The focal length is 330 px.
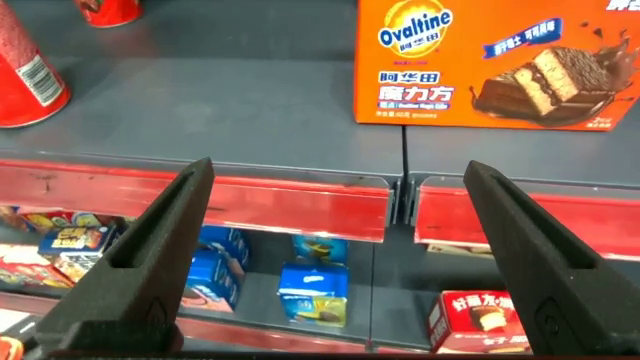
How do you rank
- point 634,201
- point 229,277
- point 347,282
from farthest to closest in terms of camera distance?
point 229,277
point 347,282
point 634,201

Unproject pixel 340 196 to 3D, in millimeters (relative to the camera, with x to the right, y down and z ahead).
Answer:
(14, 11, 216)

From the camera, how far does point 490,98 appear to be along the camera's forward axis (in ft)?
0.706

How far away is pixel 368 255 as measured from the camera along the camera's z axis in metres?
0.637

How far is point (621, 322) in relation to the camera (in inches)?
2.50

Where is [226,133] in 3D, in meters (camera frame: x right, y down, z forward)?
(-0.072, -0.036, 0.254)

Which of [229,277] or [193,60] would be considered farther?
[229,277]

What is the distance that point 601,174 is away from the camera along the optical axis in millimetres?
200

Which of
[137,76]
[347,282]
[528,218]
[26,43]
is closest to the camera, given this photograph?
[528,218]

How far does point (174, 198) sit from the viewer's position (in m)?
0.098

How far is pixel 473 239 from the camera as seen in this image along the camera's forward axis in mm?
215

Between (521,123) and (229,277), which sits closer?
(521,123)

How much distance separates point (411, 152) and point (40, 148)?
289 millimetres

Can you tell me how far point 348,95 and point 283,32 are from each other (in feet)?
0.449

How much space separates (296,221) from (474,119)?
0.475 ft

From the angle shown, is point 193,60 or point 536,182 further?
point 193,60

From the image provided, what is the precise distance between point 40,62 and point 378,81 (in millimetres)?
280

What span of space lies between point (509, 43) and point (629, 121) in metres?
0.120

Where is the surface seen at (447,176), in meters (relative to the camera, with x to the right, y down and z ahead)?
(0.083, -0.002, 0.209)

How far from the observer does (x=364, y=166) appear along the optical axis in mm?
221

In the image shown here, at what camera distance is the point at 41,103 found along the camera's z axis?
0.278 metres

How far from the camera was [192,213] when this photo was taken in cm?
10.0

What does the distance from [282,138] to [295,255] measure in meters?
0.431
